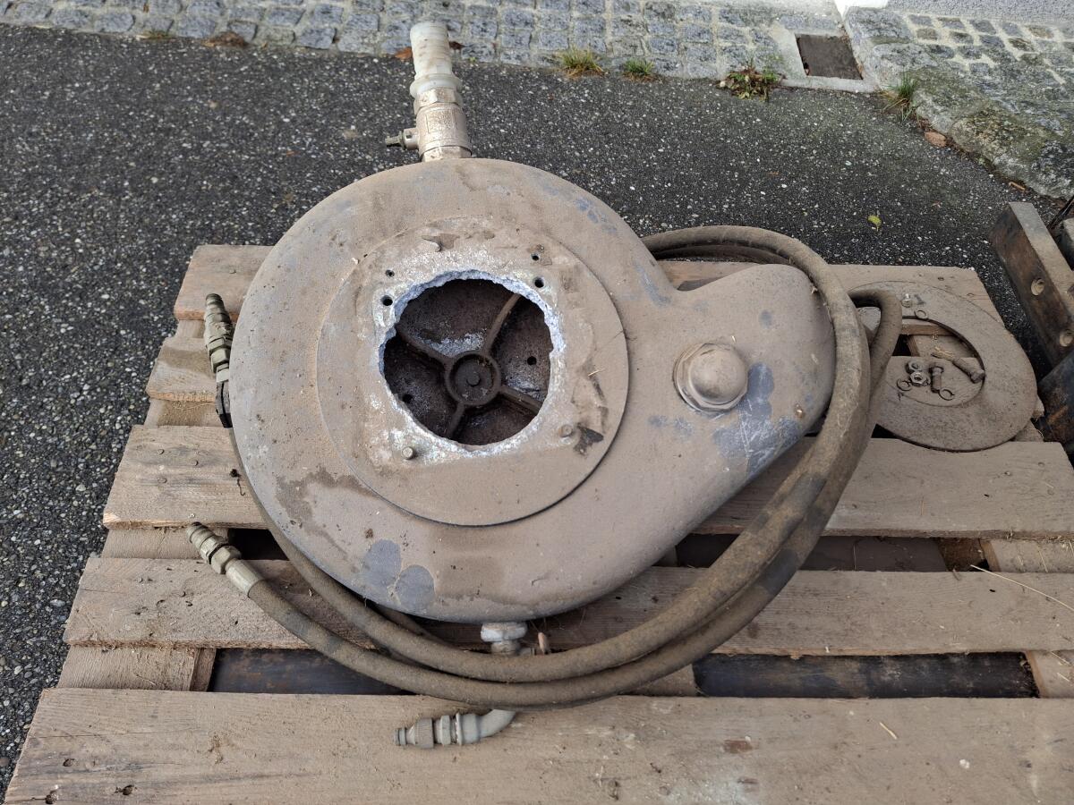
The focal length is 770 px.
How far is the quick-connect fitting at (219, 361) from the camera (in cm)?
100.8
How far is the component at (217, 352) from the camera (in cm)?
100.8
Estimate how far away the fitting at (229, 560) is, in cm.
86.7
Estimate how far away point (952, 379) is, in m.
1.090
